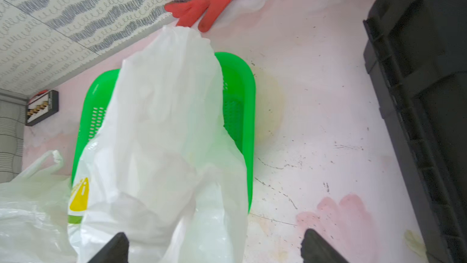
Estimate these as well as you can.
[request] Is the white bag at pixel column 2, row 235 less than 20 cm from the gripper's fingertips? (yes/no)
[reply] No
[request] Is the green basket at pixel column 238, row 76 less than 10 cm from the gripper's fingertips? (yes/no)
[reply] No
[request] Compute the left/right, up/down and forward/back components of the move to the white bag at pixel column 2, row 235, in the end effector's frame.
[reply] 33.6 cm to the left / 20.2 cm down / 15.1 cm forward
